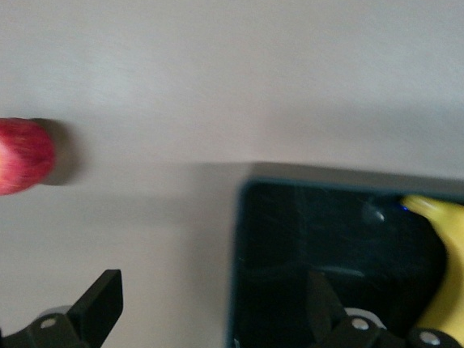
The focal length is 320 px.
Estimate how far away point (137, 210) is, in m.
0.326
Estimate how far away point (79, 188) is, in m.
0.325
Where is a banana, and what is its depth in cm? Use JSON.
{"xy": [459, 309], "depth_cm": 28.0}
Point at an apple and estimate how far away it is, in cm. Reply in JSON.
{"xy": [13, 149], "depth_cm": 26.0}
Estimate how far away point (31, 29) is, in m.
0.292
